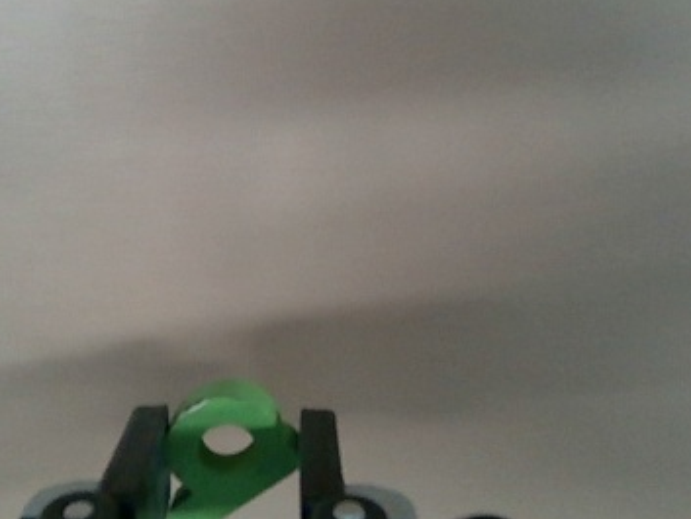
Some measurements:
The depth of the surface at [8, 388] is 19.4 cm.
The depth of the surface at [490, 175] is 18.0 cm.
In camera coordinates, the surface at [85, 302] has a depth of 18.6 cm.
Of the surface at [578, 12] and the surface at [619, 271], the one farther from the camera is the surface at [619, 271].
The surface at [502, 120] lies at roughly 17.5 cm from the camera.
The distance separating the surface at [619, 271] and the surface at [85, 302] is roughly 13.2 cm.
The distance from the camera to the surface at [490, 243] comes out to 18.7 cm.
